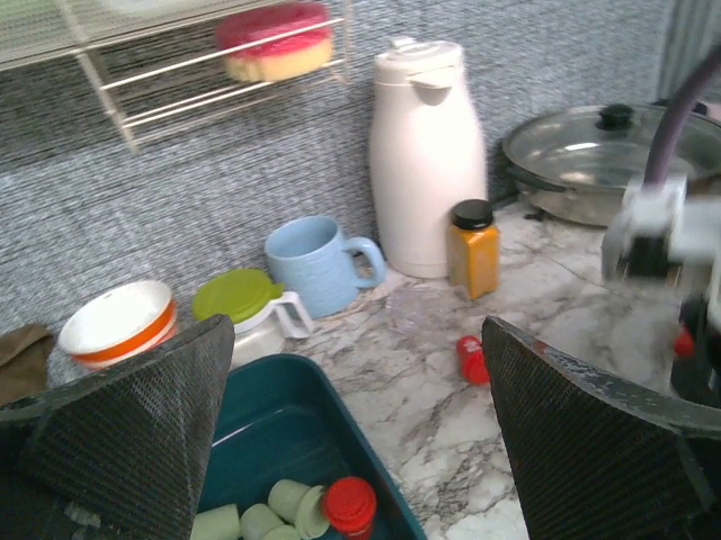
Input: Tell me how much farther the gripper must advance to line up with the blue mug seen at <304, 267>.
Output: 0.222 meters.
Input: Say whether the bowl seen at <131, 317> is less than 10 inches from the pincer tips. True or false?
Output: False.
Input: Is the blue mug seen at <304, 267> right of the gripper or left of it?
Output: left
